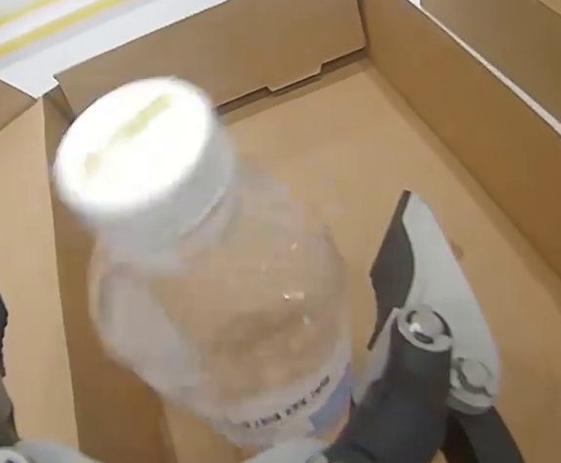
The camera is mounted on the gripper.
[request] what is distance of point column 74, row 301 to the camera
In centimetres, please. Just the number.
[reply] 20.6
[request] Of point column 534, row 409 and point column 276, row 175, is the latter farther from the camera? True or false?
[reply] true
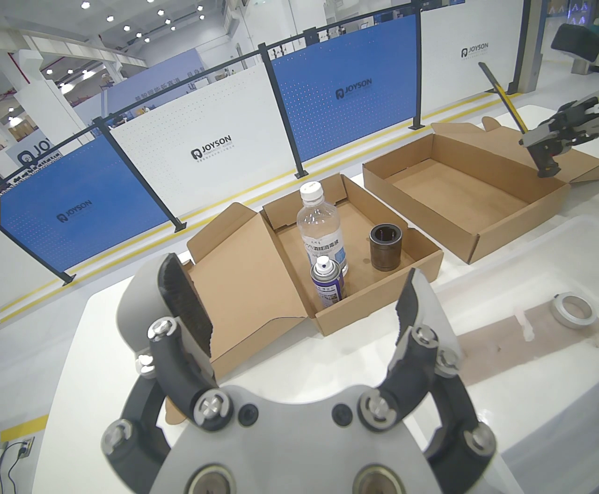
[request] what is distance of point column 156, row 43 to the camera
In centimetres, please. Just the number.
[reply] 255.1
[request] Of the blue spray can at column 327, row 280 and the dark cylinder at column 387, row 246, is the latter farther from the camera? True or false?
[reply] true
